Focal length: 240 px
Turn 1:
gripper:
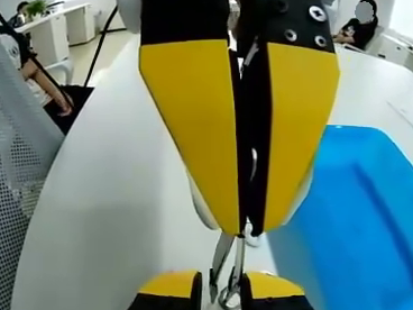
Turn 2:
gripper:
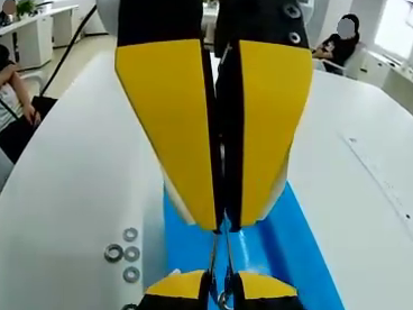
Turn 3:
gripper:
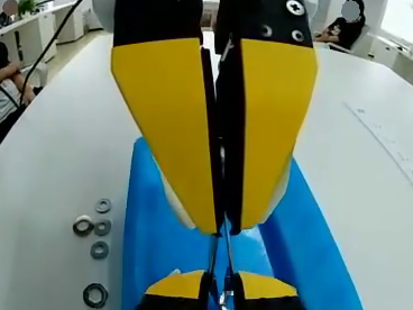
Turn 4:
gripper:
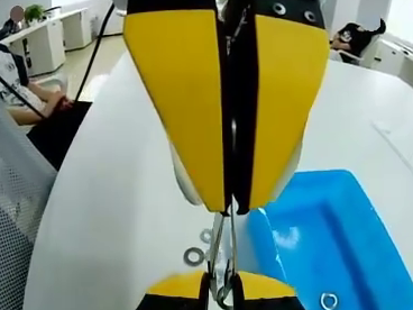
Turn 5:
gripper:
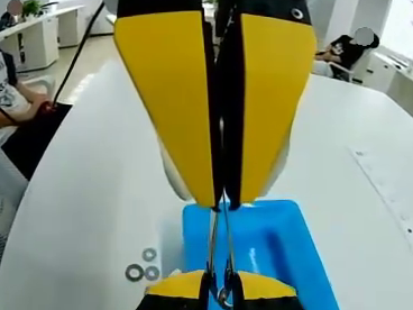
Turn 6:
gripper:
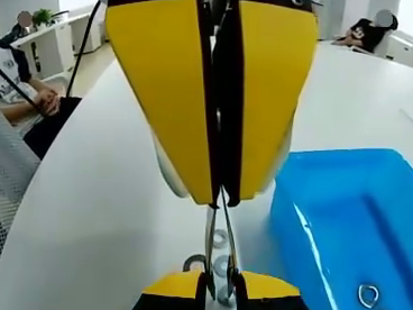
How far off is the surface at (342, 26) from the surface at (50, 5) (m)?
5.554m
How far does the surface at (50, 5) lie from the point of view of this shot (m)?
3.161m
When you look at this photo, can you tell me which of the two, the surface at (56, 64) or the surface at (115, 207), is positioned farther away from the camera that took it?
The surface at (56, 64)
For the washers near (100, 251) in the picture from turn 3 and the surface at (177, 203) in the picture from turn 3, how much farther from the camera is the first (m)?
0.105m
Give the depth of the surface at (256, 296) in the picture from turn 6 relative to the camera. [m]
0.076m
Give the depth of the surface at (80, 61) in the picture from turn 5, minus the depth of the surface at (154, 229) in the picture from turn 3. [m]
2.652m
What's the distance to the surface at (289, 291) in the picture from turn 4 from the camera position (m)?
0.079m
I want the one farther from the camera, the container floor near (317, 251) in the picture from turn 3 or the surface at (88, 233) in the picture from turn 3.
The surface at (88, 233) in the picture from turn 3
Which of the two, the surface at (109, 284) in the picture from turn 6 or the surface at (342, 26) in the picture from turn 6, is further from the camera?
The surface at (342, 26) in the picture from turn 6
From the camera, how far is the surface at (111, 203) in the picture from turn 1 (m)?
0.188m
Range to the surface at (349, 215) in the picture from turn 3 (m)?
0.201m
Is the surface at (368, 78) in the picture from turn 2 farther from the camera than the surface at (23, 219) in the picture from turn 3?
Yes
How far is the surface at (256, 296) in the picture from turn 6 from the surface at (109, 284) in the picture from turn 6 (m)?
0.106m
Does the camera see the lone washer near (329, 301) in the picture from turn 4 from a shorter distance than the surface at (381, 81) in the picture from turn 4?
Yes
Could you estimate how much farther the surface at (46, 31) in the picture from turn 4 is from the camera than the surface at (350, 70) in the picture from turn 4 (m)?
1.647m
